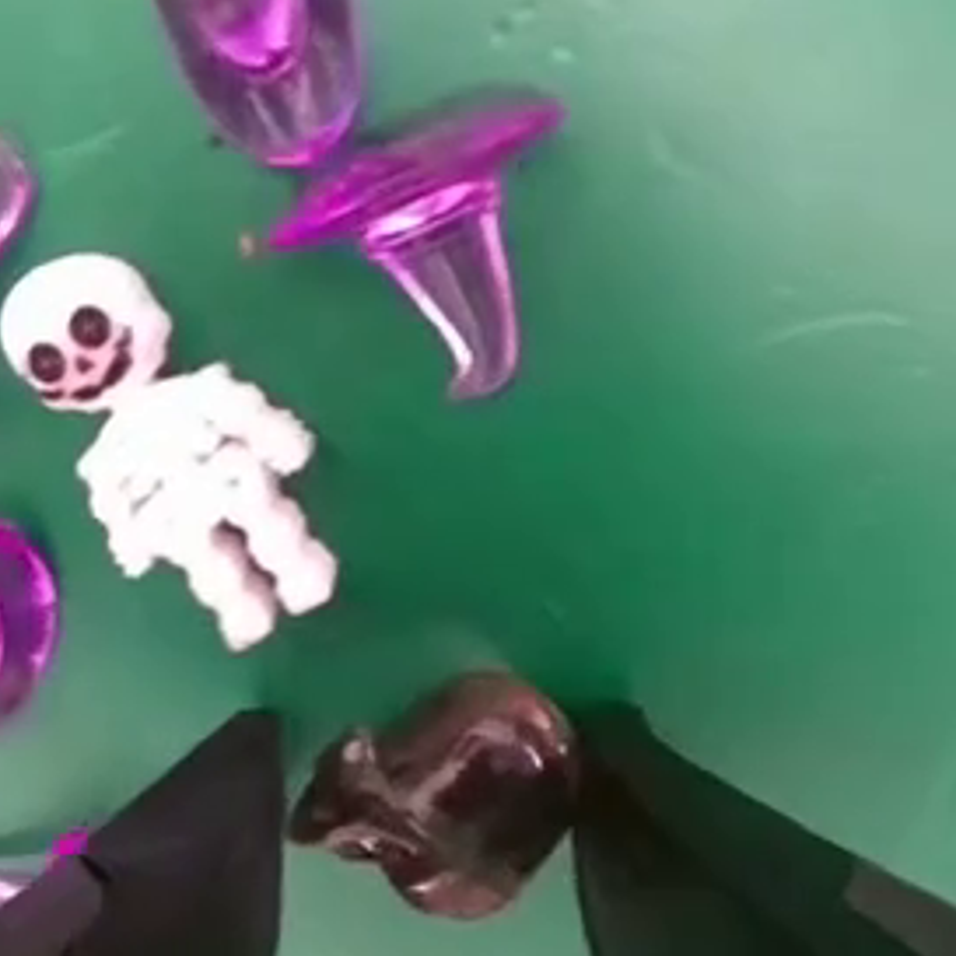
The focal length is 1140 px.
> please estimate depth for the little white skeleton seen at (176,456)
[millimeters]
95 millimeters.
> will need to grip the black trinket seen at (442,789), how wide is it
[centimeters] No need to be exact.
2 centimeters.
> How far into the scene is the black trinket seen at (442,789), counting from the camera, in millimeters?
95 millimeters.
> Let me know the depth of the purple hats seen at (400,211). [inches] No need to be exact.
3 inches.
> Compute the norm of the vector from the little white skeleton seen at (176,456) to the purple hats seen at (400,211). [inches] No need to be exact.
1 inch.
